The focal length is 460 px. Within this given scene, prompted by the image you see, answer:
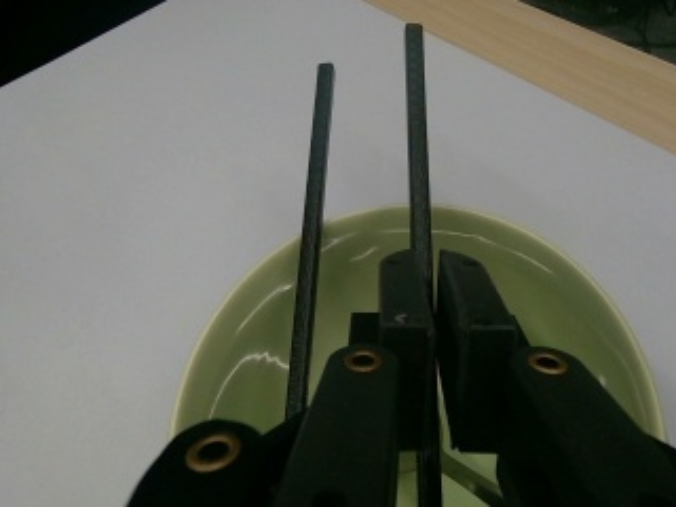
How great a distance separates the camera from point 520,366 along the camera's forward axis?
0.217 ft

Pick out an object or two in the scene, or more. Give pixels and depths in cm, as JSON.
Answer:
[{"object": "pale green glazed ceramic bowl", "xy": [556, 277], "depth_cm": 13.0}]

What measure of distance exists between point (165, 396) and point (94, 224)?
116 millimetres

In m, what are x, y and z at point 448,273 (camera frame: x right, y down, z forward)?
(0.022, 0.004, 0.091)

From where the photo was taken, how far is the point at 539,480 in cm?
5.8

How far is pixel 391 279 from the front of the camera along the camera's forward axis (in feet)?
0.299

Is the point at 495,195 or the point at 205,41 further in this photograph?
the point at 205,41

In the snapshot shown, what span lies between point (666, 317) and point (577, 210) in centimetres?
6.3

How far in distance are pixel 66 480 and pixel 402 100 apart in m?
0.250

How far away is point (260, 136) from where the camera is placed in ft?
0.920

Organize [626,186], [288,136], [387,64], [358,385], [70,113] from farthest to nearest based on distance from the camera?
[70,113]
[387,64]
[288,136]
[626,186]
[358,385]

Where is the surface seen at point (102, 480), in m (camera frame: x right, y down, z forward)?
(-0.092, 0.090, 0.190)

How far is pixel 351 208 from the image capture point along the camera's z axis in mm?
239

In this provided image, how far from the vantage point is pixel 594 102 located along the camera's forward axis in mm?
278

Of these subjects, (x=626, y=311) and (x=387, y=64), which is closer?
(x=626, y=311)

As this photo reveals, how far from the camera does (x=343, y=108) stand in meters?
0.281

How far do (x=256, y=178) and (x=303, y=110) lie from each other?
0.057 m

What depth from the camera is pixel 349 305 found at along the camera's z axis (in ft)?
0.542
